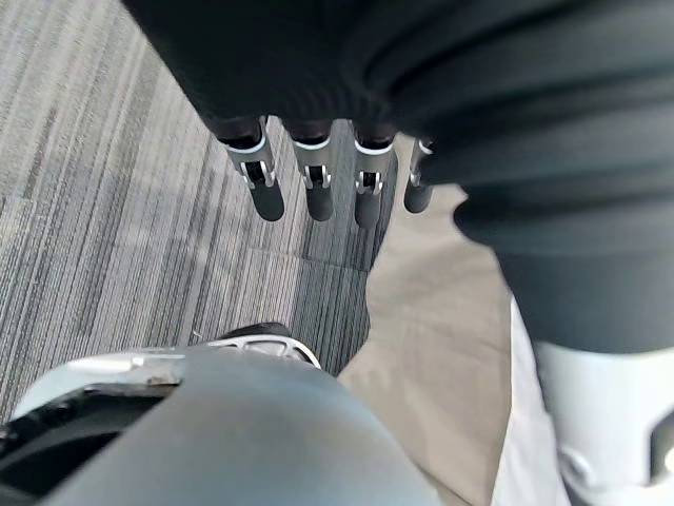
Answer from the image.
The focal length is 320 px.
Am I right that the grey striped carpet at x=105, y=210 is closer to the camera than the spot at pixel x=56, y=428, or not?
No
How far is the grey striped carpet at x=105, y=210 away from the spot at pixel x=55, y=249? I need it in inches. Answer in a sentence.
The estimated distance from the spot at pixel x=55, y=249 to the grey striped carpet at x=105, y=210 is 3.4 in.
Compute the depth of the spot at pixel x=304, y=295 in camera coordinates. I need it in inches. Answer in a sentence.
Measured from the camera, the spot at pixel x=304, y=295 is 22.3 in away.
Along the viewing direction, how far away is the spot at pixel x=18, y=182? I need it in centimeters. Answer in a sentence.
The spot at pixel x=18, y=182 has a depth from the camera of 45.2 cm.
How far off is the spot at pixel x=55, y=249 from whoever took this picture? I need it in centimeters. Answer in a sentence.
In camera coordinates, the spot at pixel x=55, y=249 has a depth of 46.2 cm.
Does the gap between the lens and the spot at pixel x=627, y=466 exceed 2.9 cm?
Yes
